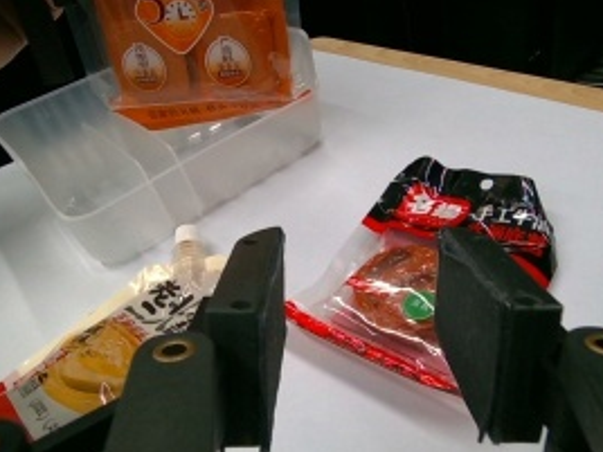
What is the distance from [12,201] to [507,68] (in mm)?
1617

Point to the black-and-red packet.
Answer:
[430, 266]

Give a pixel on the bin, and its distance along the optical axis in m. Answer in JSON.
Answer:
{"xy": [124, 174], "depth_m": 0.459}

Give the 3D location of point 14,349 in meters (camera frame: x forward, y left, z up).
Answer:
(0.312, 0.181, -0.078)

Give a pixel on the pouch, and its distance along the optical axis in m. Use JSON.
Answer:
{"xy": [109, 351], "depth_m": 0.265}

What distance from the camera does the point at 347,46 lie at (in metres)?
0.672

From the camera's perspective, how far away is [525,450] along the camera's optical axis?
0.631ft

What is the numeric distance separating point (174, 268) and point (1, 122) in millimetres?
196

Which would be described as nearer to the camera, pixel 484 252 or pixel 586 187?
pixel 484 252

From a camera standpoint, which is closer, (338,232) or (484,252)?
(484,252)

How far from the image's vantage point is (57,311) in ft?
1.092

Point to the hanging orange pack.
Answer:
[192,34]

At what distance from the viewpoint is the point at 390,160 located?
38.7 centimetres

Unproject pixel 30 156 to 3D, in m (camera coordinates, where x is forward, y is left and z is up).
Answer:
(0.405, 0.220, 0.057)

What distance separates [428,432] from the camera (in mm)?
208

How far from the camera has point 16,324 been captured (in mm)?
331

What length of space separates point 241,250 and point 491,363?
4.9cm

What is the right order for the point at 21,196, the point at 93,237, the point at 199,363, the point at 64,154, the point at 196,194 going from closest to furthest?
1. the point at 199,363
2. the point at 93,237
3. the point at 196,194
4. the point at 64,154
5. the point at 21,196

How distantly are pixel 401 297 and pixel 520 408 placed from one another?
0.554 feet

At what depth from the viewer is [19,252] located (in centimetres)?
40.1

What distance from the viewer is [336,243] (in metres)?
0.323
